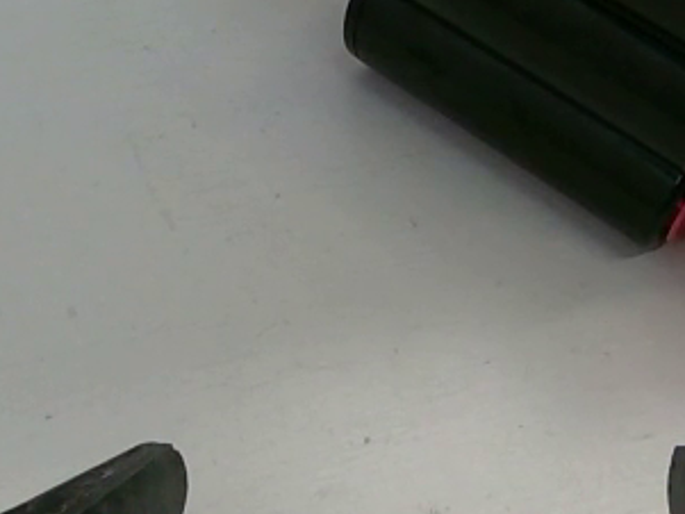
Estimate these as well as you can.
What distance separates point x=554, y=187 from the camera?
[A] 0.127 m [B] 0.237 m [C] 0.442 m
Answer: C
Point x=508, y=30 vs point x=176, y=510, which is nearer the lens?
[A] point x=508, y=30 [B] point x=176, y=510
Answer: B
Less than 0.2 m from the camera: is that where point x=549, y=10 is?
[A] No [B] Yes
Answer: A
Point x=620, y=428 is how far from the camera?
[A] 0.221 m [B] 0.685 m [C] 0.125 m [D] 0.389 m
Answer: D
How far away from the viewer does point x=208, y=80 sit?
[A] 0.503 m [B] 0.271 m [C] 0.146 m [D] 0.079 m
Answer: A
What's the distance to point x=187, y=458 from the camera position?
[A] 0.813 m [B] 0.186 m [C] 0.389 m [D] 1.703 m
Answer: C
